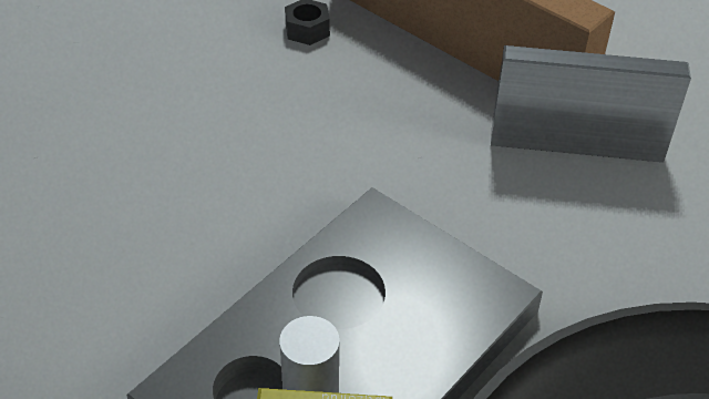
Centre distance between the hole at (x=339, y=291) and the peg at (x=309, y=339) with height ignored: 6 cm
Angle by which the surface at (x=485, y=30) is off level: 90 degrees
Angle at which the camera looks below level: 46 degrees
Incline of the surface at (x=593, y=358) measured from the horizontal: 32 degrees
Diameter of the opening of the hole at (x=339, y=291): 3 cm
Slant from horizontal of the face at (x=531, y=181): 0 degrees
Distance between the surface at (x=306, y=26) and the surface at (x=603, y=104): 14 cm
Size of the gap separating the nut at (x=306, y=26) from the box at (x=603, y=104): 9 cm
